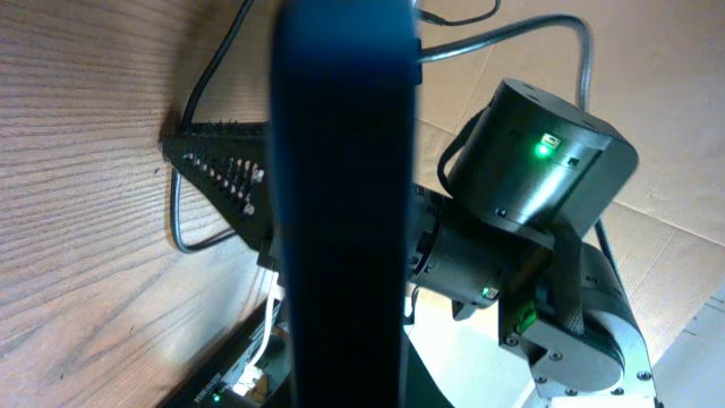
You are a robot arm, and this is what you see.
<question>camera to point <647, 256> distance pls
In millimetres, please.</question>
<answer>763 mm.</answer>
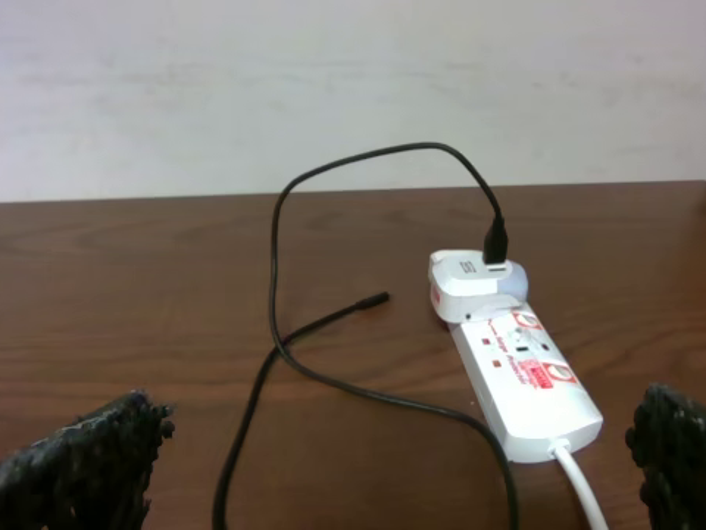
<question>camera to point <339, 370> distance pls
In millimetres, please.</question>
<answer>340 mm.</answer>
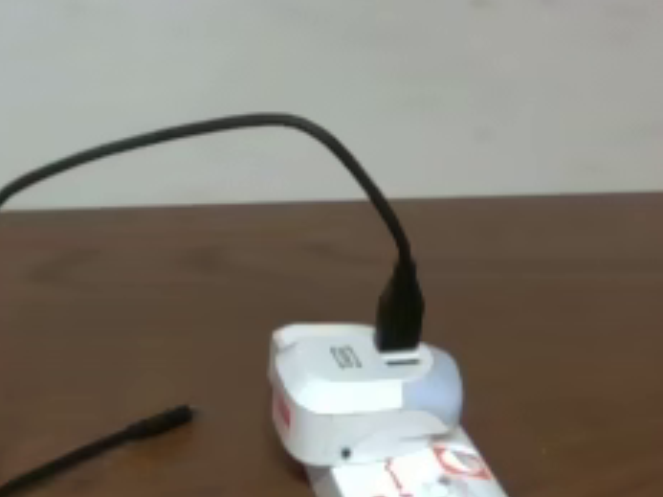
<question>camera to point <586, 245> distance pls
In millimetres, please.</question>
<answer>587 mm.</answer>
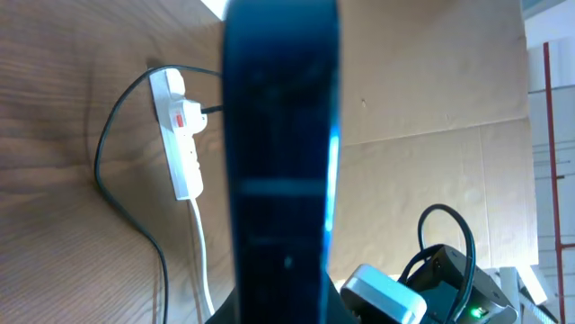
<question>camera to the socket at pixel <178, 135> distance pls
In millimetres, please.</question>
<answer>444 mm.</answer>
